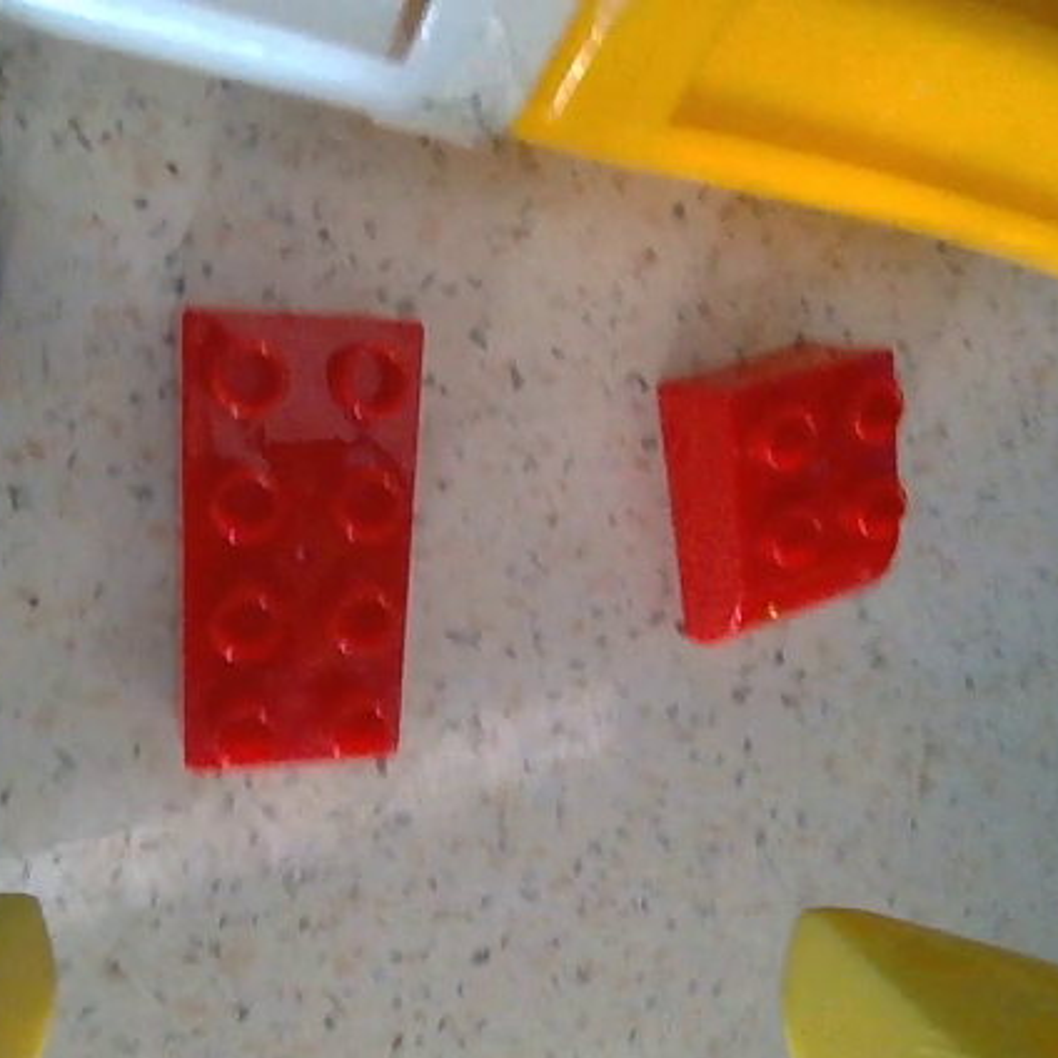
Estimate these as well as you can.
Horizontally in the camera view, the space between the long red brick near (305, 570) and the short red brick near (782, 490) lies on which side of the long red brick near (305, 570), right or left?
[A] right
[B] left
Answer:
A
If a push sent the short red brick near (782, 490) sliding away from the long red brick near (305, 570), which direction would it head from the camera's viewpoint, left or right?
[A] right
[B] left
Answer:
A
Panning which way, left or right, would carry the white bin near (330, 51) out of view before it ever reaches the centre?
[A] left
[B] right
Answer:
B
